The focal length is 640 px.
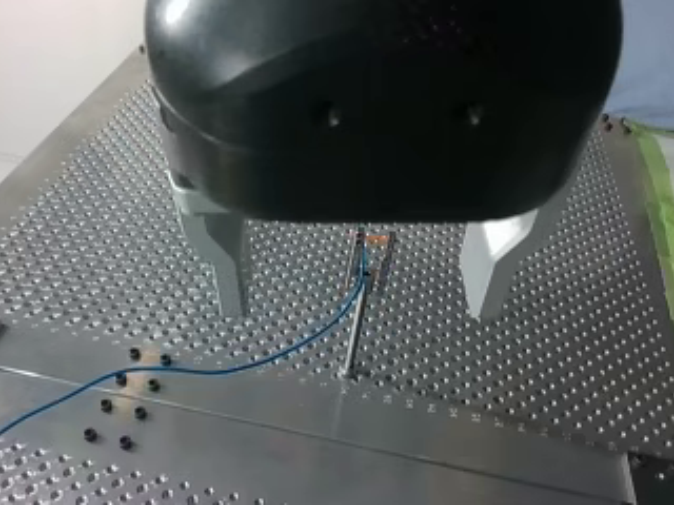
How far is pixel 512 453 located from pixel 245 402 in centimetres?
23.5

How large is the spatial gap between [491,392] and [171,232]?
38.8 cm

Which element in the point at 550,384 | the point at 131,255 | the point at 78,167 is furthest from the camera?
the point at 78,167

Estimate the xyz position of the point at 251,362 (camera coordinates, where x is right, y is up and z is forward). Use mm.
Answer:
(-80, -104, 593)

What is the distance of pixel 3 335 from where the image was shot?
0.584 meters

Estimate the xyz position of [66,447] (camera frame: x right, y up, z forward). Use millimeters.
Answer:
(-218, -157, 505)

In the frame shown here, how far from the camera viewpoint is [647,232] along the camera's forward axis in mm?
830

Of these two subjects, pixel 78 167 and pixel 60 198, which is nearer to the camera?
pixel 60 198

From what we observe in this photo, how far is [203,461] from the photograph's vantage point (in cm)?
51.0

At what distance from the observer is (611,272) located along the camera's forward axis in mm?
758

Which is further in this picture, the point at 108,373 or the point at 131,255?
the point at 131,255

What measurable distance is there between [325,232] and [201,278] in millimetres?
163

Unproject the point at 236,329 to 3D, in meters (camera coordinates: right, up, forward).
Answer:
(-0.099, -0.076, 0.624)

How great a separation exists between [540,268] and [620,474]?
263mm

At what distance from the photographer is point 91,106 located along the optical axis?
3.016 ft

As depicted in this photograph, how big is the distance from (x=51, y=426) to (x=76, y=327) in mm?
112

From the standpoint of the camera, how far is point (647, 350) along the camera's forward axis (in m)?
0.667

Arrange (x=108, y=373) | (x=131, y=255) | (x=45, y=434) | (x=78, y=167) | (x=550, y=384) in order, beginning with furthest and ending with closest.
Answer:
(x=78, y=167) → (x=131, y=255) → (x=550, y=384) → (x=108, y=373) → (x=45, y=434)

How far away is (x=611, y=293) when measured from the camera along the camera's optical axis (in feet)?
2.398

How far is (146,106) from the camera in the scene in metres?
0.937

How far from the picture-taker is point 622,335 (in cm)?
68.1

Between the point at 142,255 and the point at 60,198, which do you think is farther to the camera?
the point at 60,198

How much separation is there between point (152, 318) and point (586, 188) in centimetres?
60.7
